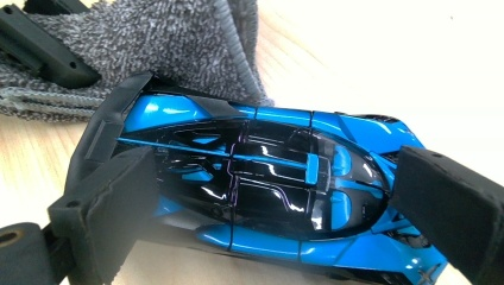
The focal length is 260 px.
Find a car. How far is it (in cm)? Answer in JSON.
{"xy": [275, 176], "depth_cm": 9.1}
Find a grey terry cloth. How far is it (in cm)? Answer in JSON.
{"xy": [184, 38], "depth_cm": 10.5}
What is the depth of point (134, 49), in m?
0.11
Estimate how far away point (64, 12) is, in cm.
11.8
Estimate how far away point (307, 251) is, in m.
0.09
